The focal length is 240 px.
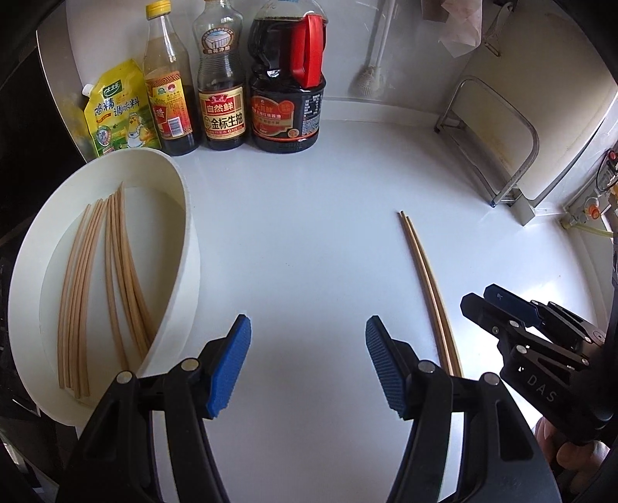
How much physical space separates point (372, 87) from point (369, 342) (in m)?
0.392

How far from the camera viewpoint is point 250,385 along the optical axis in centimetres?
17.8

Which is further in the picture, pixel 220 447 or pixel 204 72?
pixel 204 72

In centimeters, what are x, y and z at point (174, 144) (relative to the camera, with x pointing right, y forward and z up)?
(-19.7, 27.6, 16.7)

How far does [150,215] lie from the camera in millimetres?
218

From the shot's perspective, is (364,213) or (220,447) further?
(364,213)

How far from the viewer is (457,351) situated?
205mm

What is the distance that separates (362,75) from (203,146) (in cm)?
28.6

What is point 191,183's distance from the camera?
275 millimetres

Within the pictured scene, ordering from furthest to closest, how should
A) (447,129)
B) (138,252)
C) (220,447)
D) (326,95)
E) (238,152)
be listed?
(447,129) > (326,95) > (238,152) > (138,252) > (220,447)

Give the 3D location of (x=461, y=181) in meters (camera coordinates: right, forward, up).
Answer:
(0.269, 0.336, 0.136)

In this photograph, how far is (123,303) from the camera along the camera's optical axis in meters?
0.172

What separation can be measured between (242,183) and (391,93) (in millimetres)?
320

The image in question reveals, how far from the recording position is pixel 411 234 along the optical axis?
0.263m

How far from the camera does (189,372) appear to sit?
69 millimetres

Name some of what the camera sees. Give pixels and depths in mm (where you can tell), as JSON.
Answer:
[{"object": "white bowl", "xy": [189, 232], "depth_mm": 149}, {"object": "yellow pouch", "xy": [116, 112]}]

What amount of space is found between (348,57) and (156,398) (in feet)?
1.451

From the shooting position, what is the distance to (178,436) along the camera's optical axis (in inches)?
1.67
